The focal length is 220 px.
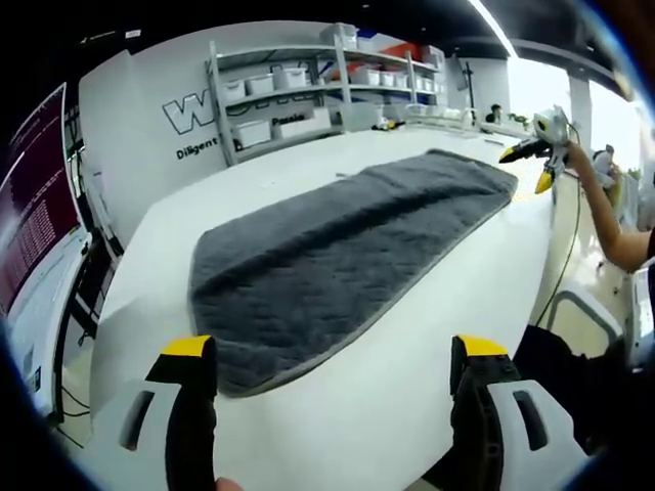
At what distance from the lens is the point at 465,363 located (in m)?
0.070

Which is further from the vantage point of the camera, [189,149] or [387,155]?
[189,149]

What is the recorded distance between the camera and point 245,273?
0.782 ft

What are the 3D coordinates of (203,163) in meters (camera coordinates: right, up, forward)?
(-1.544, 0.973, 2.132)

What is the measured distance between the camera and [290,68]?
2.194 m

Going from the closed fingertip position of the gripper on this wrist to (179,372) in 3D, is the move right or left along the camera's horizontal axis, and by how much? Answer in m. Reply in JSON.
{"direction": "left", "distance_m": 0.061}

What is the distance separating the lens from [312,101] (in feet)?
8.529

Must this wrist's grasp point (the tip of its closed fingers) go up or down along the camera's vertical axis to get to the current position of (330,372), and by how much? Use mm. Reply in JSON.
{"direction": "down", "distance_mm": 46}

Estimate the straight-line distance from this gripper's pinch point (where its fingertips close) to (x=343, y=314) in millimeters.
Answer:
57

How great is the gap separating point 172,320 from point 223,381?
122 mm

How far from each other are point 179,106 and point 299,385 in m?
2.854

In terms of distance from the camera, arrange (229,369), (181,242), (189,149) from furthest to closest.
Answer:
1. (189,149)
2. (181,242)
3. (229,369)

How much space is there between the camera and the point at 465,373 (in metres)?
0.064

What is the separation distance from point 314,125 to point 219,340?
269.5cm

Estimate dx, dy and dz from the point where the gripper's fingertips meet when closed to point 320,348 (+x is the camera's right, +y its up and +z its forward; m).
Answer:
(-0.006, -0.030, 0.031)

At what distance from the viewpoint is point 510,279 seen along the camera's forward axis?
176 mm

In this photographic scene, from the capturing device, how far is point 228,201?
503 mm

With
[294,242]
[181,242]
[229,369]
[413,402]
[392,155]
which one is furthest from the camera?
[392,155]

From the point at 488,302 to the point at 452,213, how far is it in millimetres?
162

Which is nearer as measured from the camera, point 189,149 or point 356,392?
point 356,392

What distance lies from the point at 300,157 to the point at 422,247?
27.45 inches

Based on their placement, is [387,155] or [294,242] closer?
[294,242]

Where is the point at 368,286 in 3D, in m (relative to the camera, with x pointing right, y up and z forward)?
(0.035, -0.040, 0.201)

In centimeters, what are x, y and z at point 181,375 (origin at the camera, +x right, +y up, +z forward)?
(-6.2, -5.4, 6.0)

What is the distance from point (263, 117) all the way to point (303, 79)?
74.6 cm

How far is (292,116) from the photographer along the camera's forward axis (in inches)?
100.14

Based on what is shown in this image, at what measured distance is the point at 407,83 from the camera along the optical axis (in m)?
2.715
